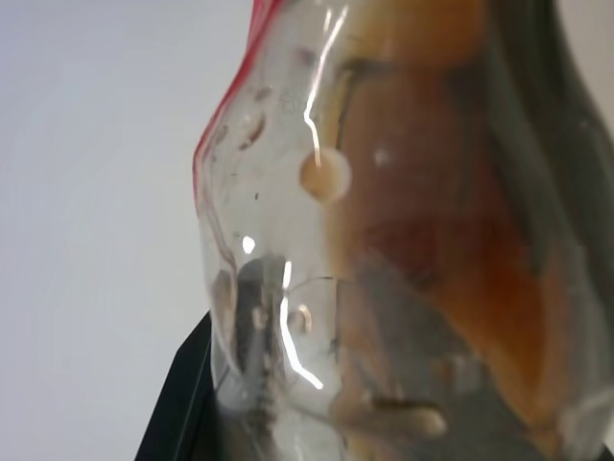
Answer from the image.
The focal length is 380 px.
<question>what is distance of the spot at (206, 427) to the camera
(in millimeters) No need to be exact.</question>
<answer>67 mm</answer>
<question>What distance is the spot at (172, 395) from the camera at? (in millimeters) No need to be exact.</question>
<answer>67 mm</answer>
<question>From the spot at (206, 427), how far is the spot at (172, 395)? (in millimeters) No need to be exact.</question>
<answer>9 mm</answer>
